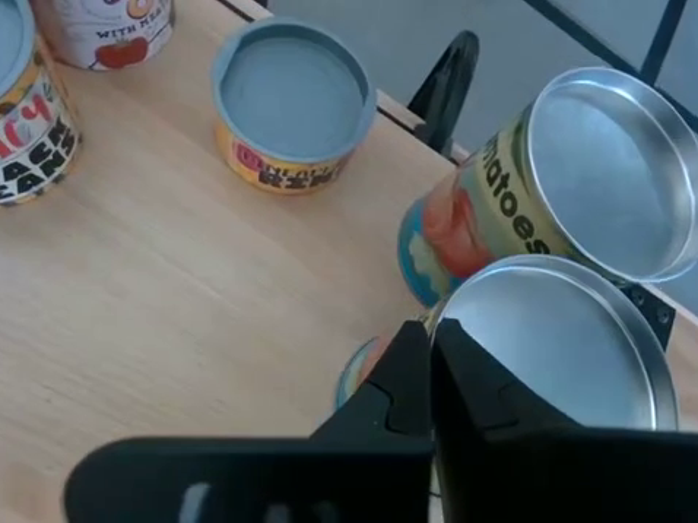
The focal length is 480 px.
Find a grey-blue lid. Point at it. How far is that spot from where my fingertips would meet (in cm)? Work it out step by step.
Where the fingertips would meet: pixel (418, 344), depth ≈ 10.9 cm
Grey-blue lid: pixel (292, 105), depth ≈ 19.1 cm
Ahead = object depth − fingertip depth = 19.1 − 10.9 = 8.2 cm
Right of the fingertips ≈ -4.2 cm
Down from the fingertips ≈ -8.2 cm
Distance = √(ahead² + right² + down²) = √(8.2² + (-4.2)² + (-8.2)²) = 12.3 cm
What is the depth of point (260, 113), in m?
0.186
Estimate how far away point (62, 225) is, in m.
0.176
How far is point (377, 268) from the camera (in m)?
0.207
